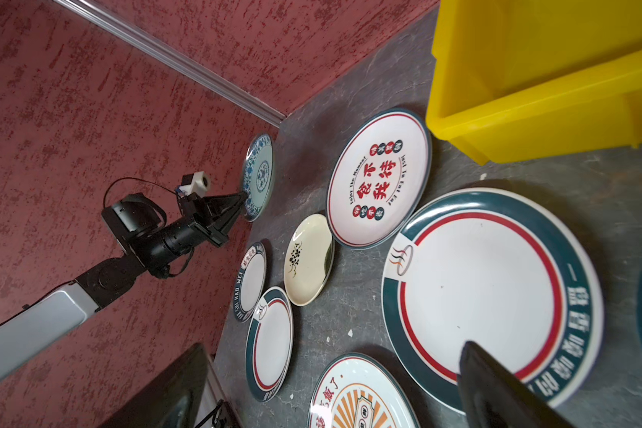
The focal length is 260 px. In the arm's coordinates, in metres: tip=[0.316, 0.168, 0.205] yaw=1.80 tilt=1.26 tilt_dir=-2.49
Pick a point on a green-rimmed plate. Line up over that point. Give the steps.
Green-rimmed plate: at (483, 292)
Going straight down, the gripper lands at: (526, 375)
Gap right in the picture ≈ -0.008 m
Gap up in the picture ≈ 0.060 m
Picture right, in the arm's axes = (cos(yaw), sin(yaw)) = (cos(1.80), sin(1.80)) = (-0.227, 0.974)
Picture up, in the arm's axes = (-sin(yaw), cos(yaw)) = (-0.974, -0.227)
Move = gap right × picture right + gap up × picture up = -0.008 × (-0.227, 0.974) + 0.060 × (-0.974, -0.227) = (-0.057, -0.021) m
New position = tip + move = (0.316, 0.168) + (-0.057, -0.021) = (0.259, 0.147) m
Length of the move = √((-0.057)² + (-0.021)²) = 0.061 m
Lined up to begin with (within 0.02 m)? 0.061 ≥ 0.02, so no
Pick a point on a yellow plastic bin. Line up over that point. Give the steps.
Yellow plastic bin: at (562, 101)
Going straight down, the gripper lands at: (526, 375)
Gap right in the picture ≈ 0.098 m
Gap up in the picture ≈ 0.118 m
Picture right, in the arm's axes = (cos(yaw), sin(yaw)) = (cos(1.80), sin(1.80)) = (-0.227, 0.974)
Picture up, in the arm's axes = (-sin(yaw), cos(yaw)) = (-0.974, -0.227)
Move = gap right × picture right + gap up × picture up = 0.098 × (-0.227, 0.974) + 0.118 × (-0.974, -0.227) = (-0.137, 0.069) m
New position = tip + move = (0.316, 0.168) + (-0.137, 0.069) = (0.179, 0.237) m
Length of the move = √((-0.137)² + 0.069²) = 0.153 m
Lined up to begin with (within 0.02 m)? 0.153 ≥ 0.02, so no
